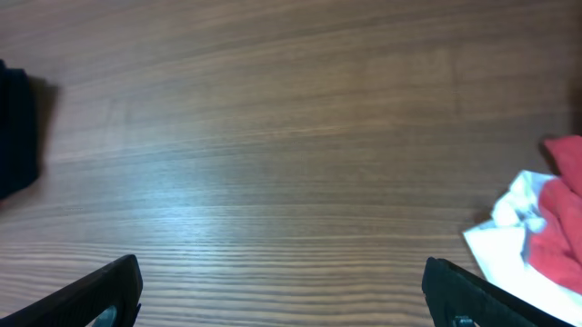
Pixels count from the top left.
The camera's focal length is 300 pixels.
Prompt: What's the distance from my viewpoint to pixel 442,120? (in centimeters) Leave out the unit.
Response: 32.1

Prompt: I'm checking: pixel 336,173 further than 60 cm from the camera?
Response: no

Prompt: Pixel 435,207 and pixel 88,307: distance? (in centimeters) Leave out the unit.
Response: 29.8

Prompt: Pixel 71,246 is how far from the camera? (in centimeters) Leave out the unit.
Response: 38.6

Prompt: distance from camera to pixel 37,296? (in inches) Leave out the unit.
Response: 14.7

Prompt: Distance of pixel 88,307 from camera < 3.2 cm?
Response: no

